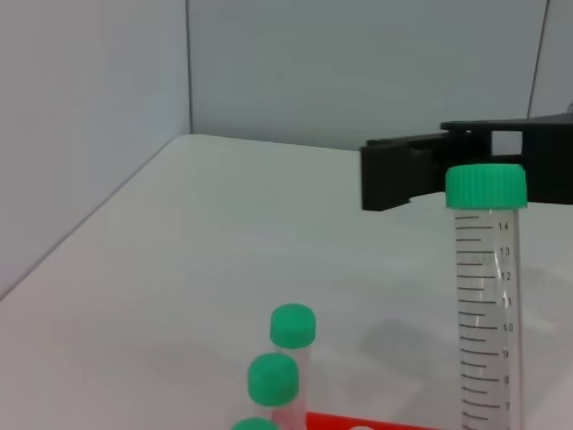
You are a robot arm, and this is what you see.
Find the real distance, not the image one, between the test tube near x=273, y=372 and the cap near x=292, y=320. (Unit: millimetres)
Approximately 35 mm.

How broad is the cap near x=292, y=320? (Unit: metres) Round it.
Approximately 0.02 m.

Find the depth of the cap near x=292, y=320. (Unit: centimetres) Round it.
Approximately 32 cm.

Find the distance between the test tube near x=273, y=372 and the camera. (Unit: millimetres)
Approximately 285 mm.

